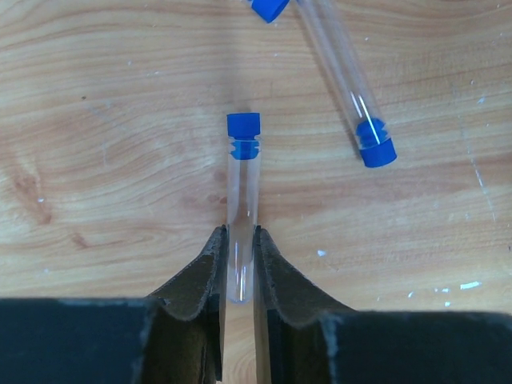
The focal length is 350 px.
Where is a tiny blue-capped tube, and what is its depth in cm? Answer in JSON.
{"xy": [242, 122], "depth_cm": 13.0}
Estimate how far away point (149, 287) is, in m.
0.17
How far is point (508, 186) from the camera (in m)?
0.14
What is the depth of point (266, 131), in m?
0.14
